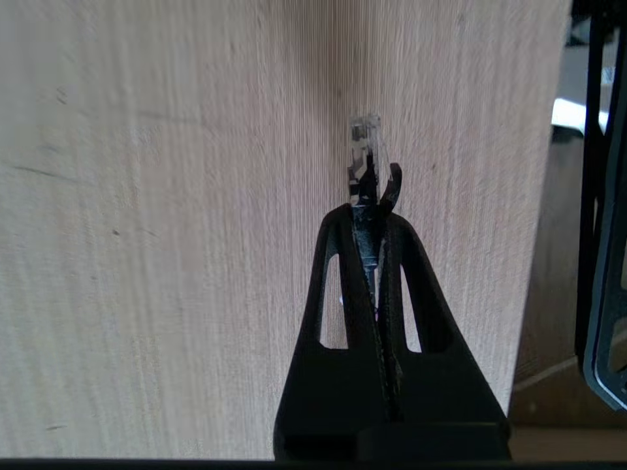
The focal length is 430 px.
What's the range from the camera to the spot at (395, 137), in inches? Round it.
That's 5 in.
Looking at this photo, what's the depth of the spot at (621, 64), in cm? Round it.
About 17 cm.
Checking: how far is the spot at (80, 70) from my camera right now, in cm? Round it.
About 13 cm from the camera.
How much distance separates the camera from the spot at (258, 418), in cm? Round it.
Close to 17 cm.
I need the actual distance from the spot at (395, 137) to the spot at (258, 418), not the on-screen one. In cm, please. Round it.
12 cm or so.
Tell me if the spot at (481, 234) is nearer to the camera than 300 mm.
Yes
